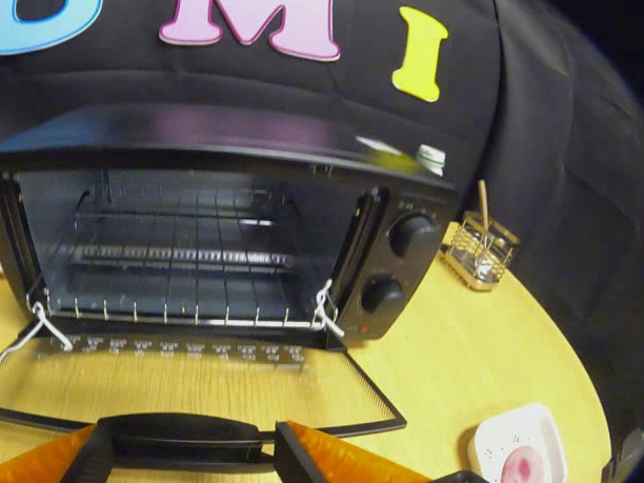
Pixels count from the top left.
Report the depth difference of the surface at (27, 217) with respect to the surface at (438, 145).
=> About -0.705 metres.
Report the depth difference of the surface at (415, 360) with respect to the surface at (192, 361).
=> About 0.073 metres.
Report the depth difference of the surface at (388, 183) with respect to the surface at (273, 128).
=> About -0.037 metres.
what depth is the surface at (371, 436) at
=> About 0.244 metres.
